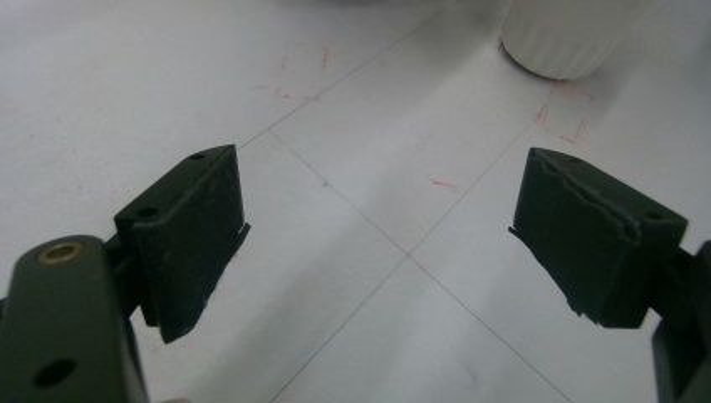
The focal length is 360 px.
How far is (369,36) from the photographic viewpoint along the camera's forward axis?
0.220 m

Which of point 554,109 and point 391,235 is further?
point 554,109

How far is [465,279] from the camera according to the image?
0.151 meters

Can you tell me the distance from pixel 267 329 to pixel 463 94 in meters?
0.159

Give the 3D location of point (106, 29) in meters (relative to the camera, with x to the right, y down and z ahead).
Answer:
(-0.139, -0.096, 0.202)

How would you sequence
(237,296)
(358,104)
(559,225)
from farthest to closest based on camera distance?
(358,104) > (237,296) > (559,225)

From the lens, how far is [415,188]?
0.171m

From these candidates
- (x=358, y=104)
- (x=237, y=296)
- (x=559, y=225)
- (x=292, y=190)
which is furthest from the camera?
(x=358, y=104)

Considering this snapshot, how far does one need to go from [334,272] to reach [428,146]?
0.082 meters

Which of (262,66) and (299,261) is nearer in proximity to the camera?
(299,261)

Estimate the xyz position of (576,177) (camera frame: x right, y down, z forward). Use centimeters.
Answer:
(5.0, -0.5, 8.1)

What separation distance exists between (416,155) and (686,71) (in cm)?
20.1

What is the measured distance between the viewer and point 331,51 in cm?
21.0

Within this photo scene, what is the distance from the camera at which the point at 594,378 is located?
13.6cm

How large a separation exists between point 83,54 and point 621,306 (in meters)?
0.252

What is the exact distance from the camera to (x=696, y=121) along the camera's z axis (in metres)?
0.212

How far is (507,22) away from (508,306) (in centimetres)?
16.6

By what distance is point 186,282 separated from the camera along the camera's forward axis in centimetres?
7.4

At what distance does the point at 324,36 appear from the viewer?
0.708 feet

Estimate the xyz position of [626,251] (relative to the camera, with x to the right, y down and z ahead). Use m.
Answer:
(0.051, 0.009, 0.068)

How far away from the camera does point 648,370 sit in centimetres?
14.0

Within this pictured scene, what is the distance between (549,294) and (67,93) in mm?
243

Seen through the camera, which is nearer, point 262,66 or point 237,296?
point 237,296
